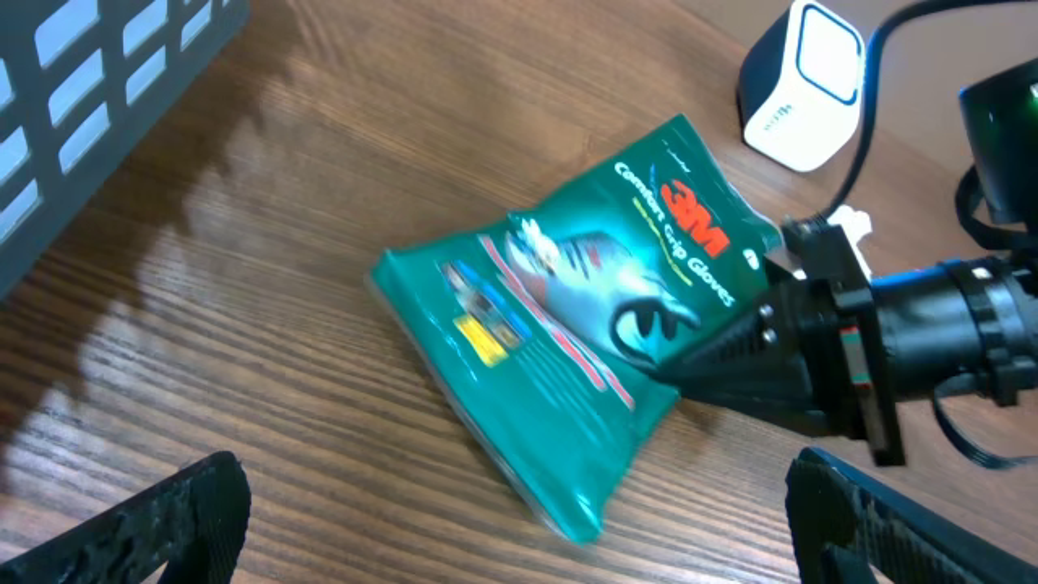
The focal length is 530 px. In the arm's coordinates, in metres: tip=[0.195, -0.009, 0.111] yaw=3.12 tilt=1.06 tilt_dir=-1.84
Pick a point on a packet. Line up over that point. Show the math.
Packet: pixel (553, 305)
Going straight down, the gripper lands at: (372, 548)
Offset right in the image ≈ 0.066 m
Offset up in the image ≈ 0.109 m
Image right, in the arm's axes = (cos(yaw), sin(yaw)) = (cos(3.12), sin(3.12)) = (-1.000, 0.022)
Image up, in the arm's axes = (-sin(yaw), cos(yaw)) = (-0.022, -1.000)
Move = offset right × image right + offset up × image up = 0.066 × (-1.000, 0.022) + 0.109 × (-0.022, -1.000) = (-0.068, -0.108) m
Target = tip + move = (0.195, -0.009) + (-0.068, -0.108) = (0.127, -0.117) m
Length of the move = √((-0.068)² + (-0.108)²) = 0.128 m
Already lined up (within 0.02 m)? 0.128 ≥ 0.02, so no
